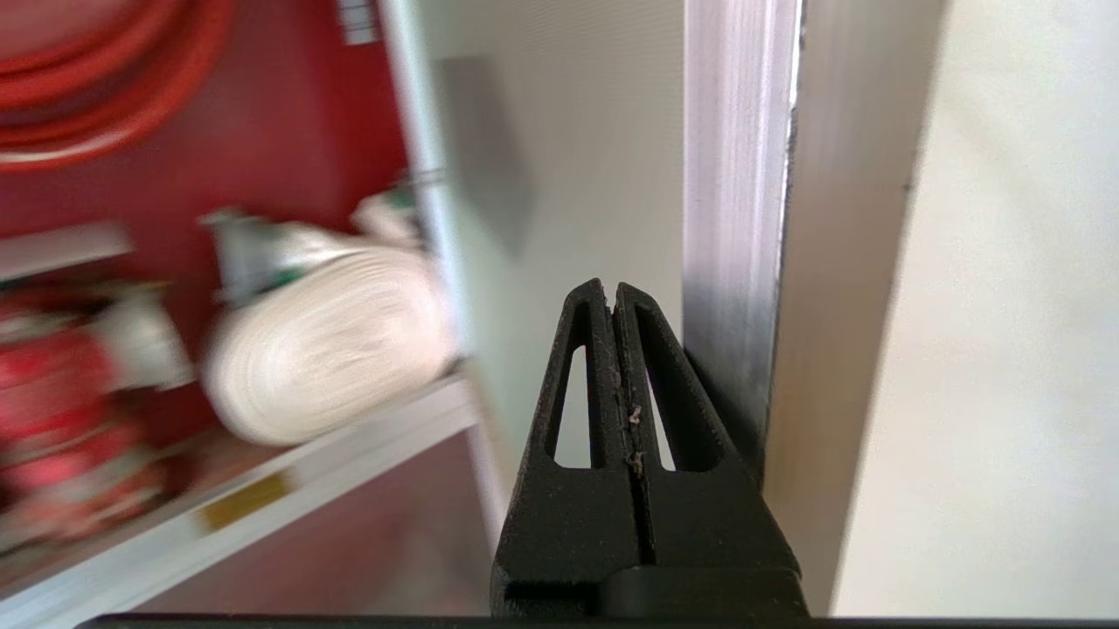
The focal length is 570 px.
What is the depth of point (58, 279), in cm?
54.1
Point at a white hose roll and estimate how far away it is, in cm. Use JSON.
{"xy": [339, 342], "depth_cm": 67.7}
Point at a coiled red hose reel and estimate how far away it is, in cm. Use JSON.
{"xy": [107, 59], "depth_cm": 44.9}
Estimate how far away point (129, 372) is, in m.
0.546
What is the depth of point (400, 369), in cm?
73.4
